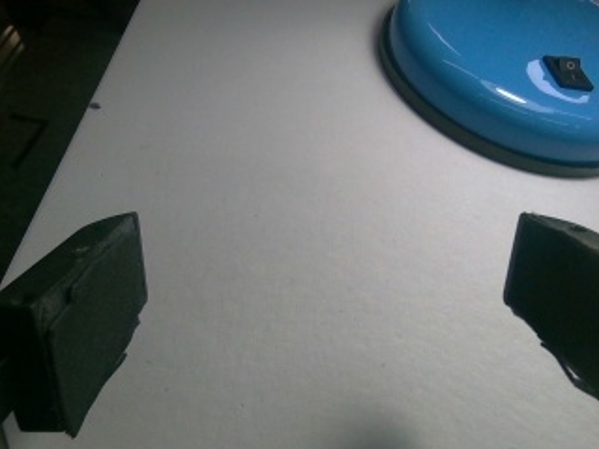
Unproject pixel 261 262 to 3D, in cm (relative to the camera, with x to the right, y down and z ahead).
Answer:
(-1.3, 1.3, 13.3)

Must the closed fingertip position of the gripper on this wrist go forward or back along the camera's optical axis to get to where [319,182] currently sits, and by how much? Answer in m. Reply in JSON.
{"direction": "forward", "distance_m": 0.045}

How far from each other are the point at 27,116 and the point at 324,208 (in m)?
1.185

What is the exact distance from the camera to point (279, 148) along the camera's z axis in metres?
0.164

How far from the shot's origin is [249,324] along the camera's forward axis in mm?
121

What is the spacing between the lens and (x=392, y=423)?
11.2 cm

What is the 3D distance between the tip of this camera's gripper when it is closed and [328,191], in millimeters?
46

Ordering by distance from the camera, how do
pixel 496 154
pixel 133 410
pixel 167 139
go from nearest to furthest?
pixel 133 410
pixel 167 139
pixel 496 154

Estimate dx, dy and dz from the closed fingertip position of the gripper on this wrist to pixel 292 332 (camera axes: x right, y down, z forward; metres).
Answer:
(-0.007, 0.030, 0.010)

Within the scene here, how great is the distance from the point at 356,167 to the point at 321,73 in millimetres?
60

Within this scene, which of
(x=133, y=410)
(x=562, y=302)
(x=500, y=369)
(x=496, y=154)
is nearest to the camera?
(x=562, y=302)

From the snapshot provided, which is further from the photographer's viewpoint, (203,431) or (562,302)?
(203,431)

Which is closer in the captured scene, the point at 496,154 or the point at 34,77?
the point at 496,154

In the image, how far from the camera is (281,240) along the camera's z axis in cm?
14.0

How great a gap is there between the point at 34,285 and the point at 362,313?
94 mm

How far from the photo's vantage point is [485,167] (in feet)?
0.585

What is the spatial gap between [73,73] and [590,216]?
1.337m

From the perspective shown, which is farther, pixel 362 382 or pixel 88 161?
pixel 88 161

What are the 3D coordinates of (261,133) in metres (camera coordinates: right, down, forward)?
(-0.016, -0.037, 0.166)

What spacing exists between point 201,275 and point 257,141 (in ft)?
0.208

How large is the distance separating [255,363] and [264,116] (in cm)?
10.3

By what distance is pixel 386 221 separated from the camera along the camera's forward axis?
15.2 cm

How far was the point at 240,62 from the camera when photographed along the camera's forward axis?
19.1cm

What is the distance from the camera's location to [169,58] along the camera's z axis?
0.184 m

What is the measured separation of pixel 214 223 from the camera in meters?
0.138

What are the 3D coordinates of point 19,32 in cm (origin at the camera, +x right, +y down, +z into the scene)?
(-87.2, -59.8, 122.1)

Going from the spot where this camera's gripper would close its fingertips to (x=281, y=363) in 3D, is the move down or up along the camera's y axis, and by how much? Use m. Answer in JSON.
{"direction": "down", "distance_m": 0.038}
